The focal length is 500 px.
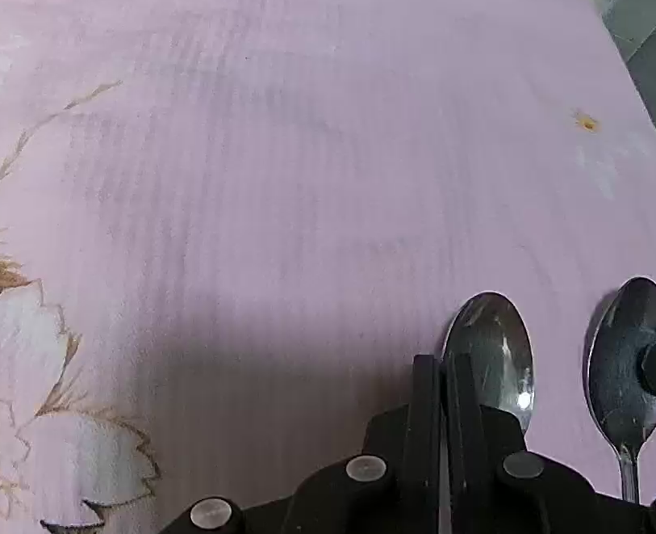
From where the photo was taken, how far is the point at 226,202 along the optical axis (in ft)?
0.452

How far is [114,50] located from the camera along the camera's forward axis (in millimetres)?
150

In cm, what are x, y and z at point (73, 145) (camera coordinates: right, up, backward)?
(-7.9, 3.4, -13.3)

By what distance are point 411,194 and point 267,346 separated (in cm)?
6.7

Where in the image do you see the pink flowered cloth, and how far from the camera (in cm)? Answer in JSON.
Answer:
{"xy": [205, 132], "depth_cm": 14.5}

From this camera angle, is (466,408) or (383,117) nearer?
(466,408)

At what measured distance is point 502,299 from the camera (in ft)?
0.457

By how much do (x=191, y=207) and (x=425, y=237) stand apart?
6.9 cm

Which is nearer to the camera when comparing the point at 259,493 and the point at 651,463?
the point at 259,493

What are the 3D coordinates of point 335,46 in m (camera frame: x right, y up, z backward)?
(0.000, 0.082, -0.175)

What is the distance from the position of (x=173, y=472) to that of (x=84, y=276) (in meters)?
0.053

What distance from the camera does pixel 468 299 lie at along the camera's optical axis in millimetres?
142

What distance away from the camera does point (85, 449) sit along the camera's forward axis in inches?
4.01

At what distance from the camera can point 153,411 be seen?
109mm

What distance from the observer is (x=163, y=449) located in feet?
0.346

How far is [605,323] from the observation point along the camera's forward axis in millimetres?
143

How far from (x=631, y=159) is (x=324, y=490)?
0.202m

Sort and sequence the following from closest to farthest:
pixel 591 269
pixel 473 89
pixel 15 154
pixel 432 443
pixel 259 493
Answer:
pixel 432 443
pixel 259 493
pixel 15 154
pixel 591 269
pixel 473 89
